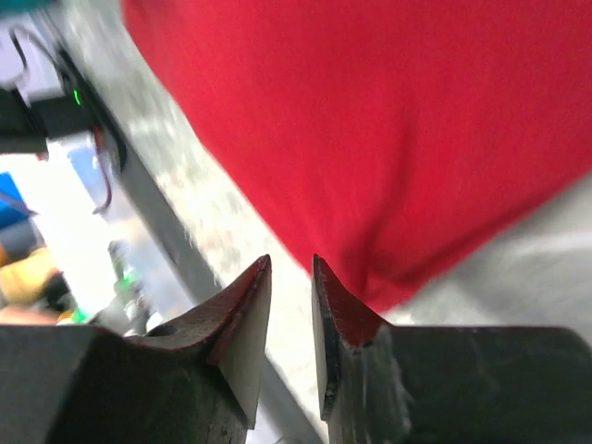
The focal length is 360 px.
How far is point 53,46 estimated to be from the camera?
1.720 ft

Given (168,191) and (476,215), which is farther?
(168,191)

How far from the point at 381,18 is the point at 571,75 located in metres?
0.06

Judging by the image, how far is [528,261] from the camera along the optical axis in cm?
11.9

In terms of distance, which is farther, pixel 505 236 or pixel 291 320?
pixel 291 320

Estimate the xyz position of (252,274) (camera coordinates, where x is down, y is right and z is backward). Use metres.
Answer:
(0.018, -0.017, -0.122)

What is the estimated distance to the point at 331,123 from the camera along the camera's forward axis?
0.15 m

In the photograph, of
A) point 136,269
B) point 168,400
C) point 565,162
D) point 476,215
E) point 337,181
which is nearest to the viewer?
point 168,400

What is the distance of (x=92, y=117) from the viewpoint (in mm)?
478

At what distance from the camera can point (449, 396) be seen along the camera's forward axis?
0.098 ft

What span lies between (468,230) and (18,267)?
7.921 feet

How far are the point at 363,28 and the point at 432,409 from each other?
124 millimetres

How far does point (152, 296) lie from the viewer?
770mm

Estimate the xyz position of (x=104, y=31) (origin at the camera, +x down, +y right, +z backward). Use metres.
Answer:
(-0.182, -0.191, -0.347)

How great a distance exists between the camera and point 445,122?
116mm

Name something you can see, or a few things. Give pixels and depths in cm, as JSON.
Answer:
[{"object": "red t-shirt", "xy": [388, 120], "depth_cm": 13.1}]

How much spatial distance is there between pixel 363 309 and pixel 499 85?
0.07 m

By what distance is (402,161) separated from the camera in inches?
5.24
